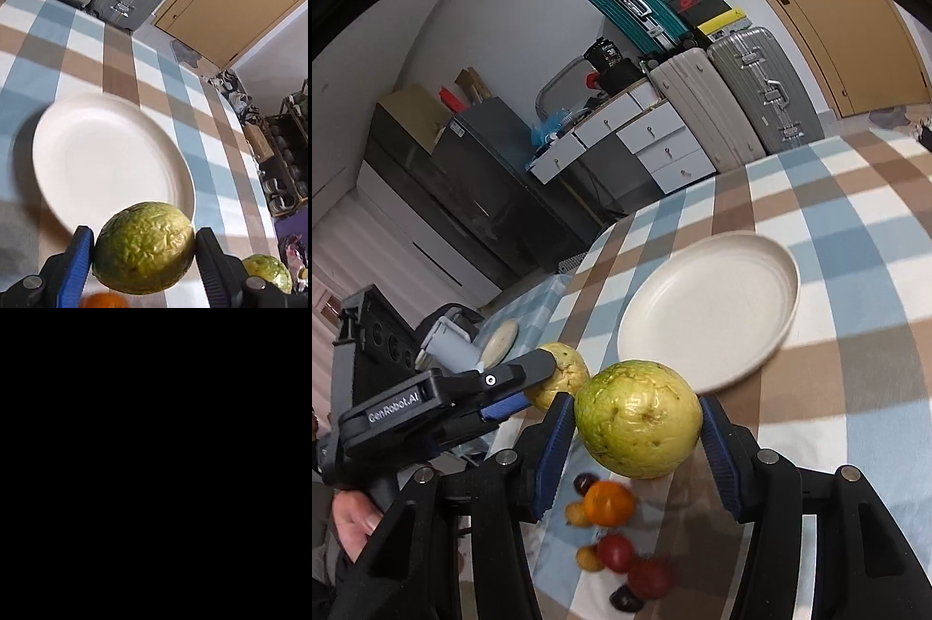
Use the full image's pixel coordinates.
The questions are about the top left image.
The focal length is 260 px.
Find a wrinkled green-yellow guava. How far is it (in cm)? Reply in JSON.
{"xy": [144, 247], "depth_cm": 10.3}
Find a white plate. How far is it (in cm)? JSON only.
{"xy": [108, 158], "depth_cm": 29.2}
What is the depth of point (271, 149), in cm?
156.3
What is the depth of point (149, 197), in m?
0.302
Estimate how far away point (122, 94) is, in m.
0.379
